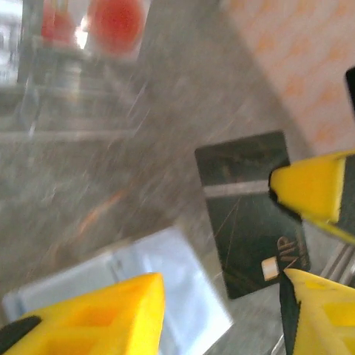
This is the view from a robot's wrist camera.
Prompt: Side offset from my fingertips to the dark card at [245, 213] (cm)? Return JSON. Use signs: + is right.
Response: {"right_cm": 1.2}

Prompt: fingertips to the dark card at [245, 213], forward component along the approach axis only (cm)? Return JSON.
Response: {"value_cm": 6.5}

